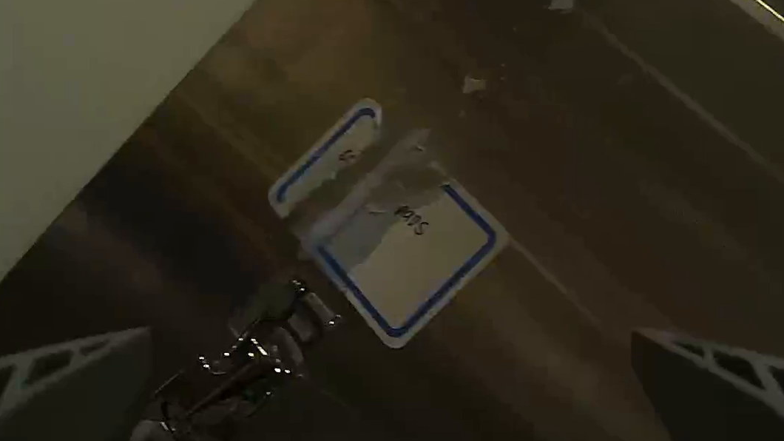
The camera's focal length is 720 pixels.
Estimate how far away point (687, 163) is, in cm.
24.2
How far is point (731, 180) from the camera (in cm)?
23.5
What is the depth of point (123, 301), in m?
0.30
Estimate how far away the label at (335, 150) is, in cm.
29.1
